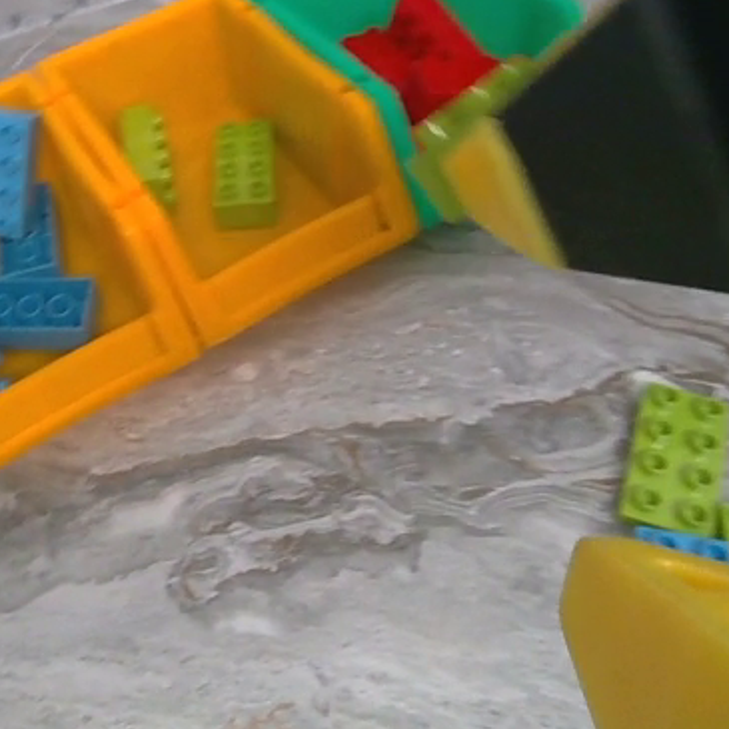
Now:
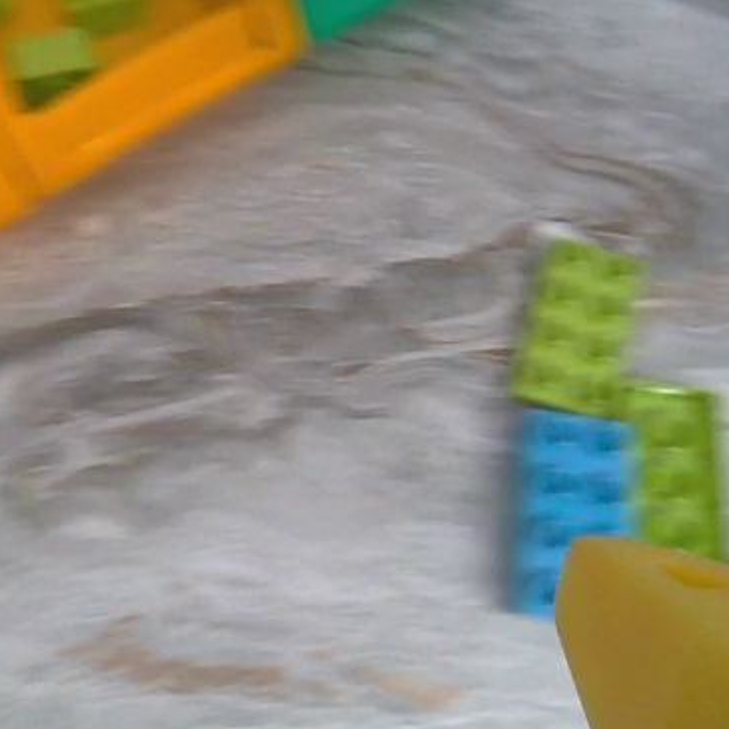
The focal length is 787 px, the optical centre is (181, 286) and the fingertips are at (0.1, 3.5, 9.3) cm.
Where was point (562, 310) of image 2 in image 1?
[659, 444]
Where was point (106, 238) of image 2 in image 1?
[256, 382]
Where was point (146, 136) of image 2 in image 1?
[291, 299]
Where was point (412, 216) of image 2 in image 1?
[517, 366]
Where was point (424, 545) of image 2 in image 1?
[547, 651]
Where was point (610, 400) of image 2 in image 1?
[710, 522]
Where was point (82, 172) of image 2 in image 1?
[238, 328]
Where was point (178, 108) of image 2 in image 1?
[317, 277]
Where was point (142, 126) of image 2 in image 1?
[288, 291]
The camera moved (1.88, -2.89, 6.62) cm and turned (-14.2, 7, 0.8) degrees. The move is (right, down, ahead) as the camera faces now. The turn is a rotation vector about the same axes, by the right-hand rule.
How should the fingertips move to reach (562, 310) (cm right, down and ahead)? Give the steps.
Same point in image 1: (659, 444)
Lens distortion: small
Corrected for the turn = (659, 444) rotated by (14.2, -7, -0.8) degrees = (530, 238)
Shift in y = 238 - 310 = -72 px
Pixels from centre = 238 - 286 = -48 px
Depth = (focal length · move down - pixels from centre · move ahead) / shift = (787 · (-2.89) - (-48) · 6.62) / (-72) = (-2274.43 - (-317.76)) / (-72) = -1956.67 / (-72) = 27.2 cm
Right of the camera = (x - centre x) · depth / focal length = (562 - 181) · 27.2 / 787 = 13.2 cm
Down from the camera = (y - centre y) · depth / focal length = (310 - 286) · 27.2 / 787 = 0.8 cm
From the fingertips = (right, down, depth) - fingertips = (13.2, 0.8, 27.2) - (0.1, 3.5, 9.3) = (13.1, -2.7, 17.9) cm
If I closed now, would that point be between the fingertips? no
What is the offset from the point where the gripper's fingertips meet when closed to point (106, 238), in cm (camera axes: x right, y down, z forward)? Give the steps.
Same point in image 1: (256, 382)
Lens distortion: small
Corrected for the turn = (256, 382) rotated by (14.2, -7, -0.8) degrees = (159, 185)
Shift in x = 159 - 106 = 53 px
Pixels from centre = 159 - 181 = -22 px
Depth = (focal length · move right - pixels from centre · move ahead) / shift = (787 · 1.88 - (-22) · 6.62) / 53 = (1479.56 - (-145.64)) / 53 = 1625.2 / 53 = 30.7 cm
Right of the camera = (x - centre x) · depth / focal length = (106 - 181) · 30.7 / 787 = -2.9 cm
Down from the camera = (y - centre y) · depth / focal length = (238 - 286) · 30.7 / 787 = -1.9 cm
From the fingertips = (right, down, depth) - fingertips = (-2.9, -1.9, 30.7) - (0.1, 3.5, 9.3) = (-3.0, -5.4, 21.4) cm
If I closed now, would that point be between the fingertips? no
